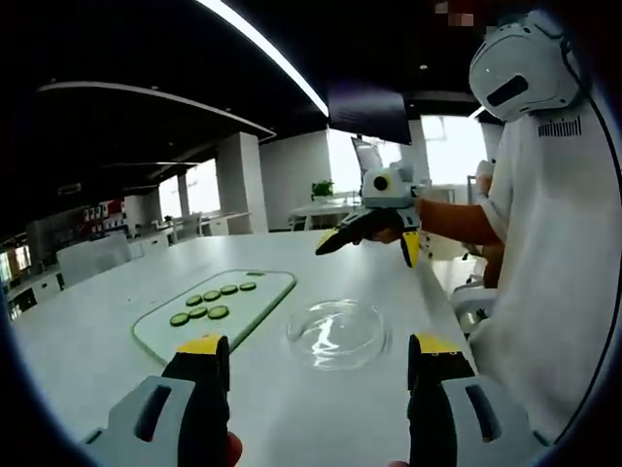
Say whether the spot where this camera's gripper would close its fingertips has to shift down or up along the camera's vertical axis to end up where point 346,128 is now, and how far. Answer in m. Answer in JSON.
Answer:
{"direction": "up", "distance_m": 0.521}

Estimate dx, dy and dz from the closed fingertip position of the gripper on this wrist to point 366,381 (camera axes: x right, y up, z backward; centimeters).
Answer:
(4.4, -7.2, -1.4)

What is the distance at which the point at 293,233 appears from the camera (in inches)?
34.10

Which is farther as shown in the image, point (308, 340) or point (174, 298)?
point (174, 298)

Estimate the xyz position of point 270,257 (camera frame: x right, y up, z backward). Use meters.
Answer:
(-0.128, -0.056, -0.553)

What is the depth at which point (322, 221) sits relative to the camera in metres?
2.46

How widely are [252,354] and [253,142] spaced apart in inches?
196.66

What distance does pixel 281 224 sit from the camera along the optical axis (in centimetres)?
537.6

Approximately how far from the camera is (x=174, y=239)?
85.55 inches

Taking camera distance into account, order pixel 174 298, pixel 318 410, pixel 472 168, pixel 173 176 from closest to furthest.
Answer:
pixel 318 410 < pixel 174 298 < pixel 472 168 < pixel 173 176

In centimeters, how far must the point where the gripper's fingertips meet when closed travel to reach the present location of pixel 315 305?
16.1

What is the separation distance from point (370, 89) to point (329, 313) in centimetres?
110.5

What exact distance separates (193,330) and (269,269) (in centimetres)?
25.2

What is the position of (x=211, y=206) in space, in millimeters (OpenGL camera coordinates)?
(-2797, 792, -4881)

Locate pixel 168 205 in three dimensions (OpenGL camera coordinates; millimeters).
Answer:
(-4621, 962, -5117)

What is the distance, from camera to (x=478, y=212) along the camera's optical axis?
31.1 cm

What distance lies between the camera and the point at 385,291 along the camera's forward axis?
0.29 m

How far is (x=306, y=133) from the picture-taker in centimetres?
472.2

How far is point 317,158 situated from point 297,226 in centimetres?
278.6

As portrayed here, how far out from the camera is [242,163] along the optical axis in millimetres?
4045

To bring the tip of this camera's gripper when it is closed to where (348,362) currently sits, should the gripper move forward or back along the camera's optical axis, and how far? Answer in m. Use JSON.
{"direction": "forward", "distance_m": 0.041}

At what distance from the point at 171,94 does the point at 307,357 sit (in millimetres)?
3218

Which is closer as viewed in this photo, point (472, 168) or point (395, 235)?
point (395, 235)

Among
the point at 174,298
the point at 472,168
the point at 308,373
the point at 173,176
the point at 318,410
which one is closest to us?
the point at 318,410

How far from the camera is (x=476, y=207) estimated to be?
0.32 metres

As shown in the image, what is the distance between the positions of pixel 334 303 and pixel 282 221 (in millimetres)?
5184

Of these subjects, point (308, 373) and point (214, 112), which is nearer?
point (308, 373)
